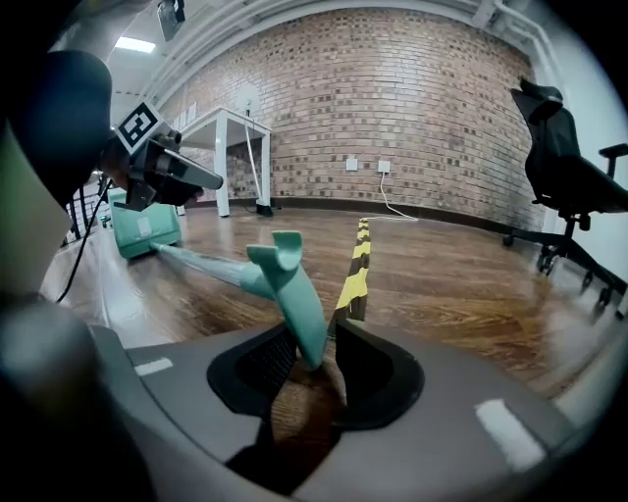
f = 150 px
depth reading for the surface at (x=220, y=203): 901 millimeters.
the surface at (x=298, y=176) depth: 1276 millimeters.
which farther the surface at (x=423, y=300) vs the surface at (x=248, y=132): The surface at (x=248, y=132).
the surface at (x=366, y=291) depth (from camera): 236 millimeters.
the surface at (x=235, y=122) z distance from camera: 792 millimeters.
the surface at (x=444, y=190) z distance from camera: 945 millimeters.
